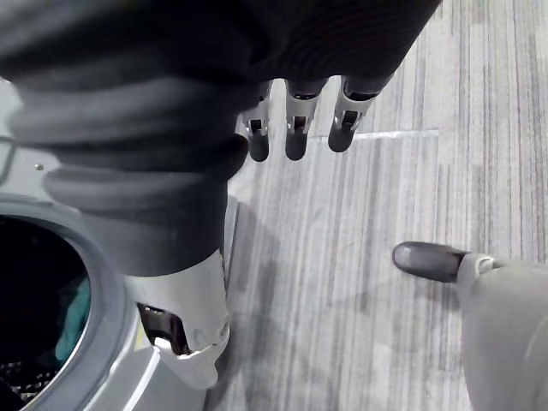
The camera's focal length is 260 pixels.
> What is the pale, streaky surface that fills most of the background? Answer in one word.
Floor
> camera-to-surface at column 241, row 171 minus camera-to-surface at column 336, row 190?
Depth difference is 12.5 cm.
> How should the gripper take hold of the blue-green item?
Pinch a loose fold of it and pull it out gently so that it doesn't snag.
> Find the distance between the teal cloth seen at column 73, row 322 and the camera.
Maybe 46.4 cm.
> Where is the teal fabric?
It is inside the round, dark opening on the left.
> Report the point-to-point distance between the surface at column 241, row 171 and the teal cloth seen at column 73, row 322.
Estimated: 51.7 cm.
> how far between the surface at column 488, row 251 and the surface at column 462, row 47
About 47.5 cm apart.
